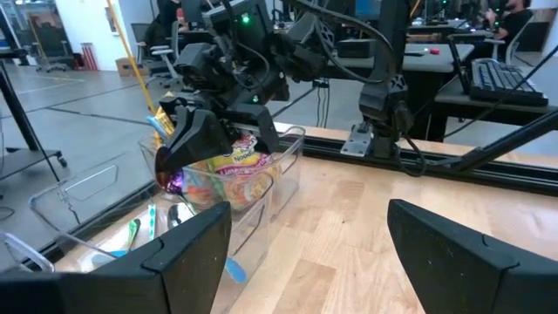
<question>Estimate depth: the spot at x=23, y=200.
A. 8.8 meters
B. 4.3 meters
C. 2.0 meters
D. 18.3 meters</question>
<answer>C.</answer>
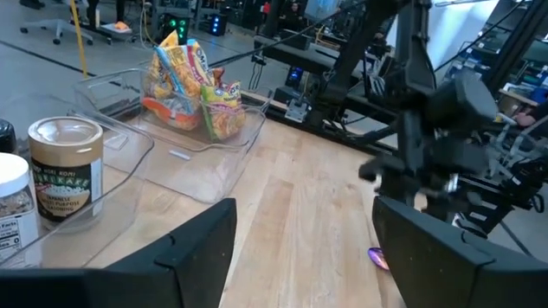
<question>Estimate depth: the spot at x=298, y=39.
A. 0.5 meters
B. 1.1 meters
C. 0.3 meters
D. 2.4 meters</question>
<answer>B.</answer>
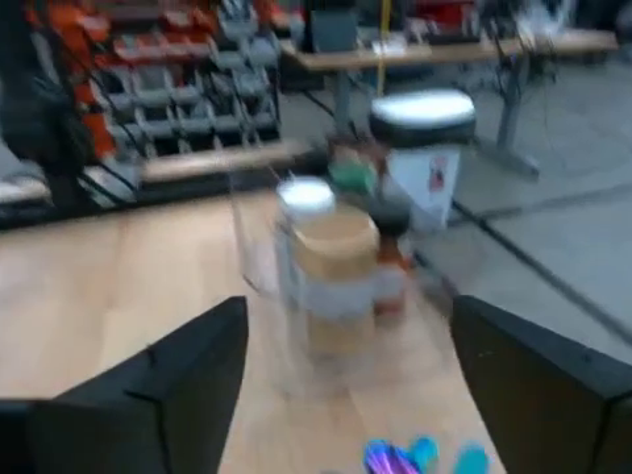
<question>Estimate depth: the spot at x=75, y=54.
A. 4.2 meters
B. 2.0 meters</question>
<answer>B.</answer>
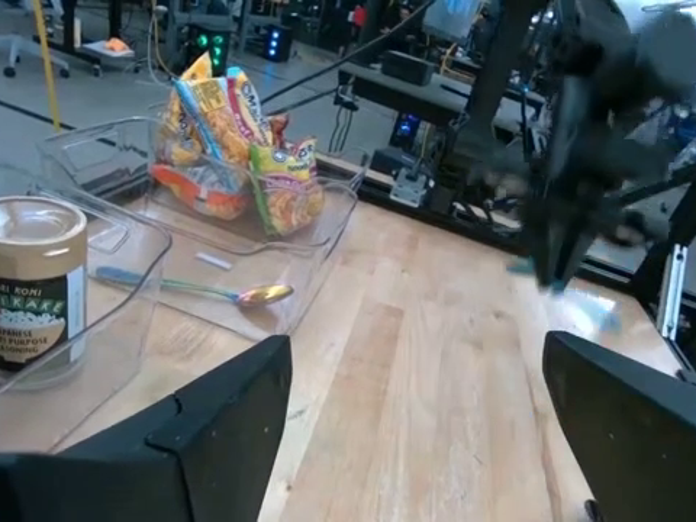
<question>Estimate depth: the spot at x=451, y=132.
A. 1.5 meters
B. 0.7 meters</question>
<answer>B.</answer>
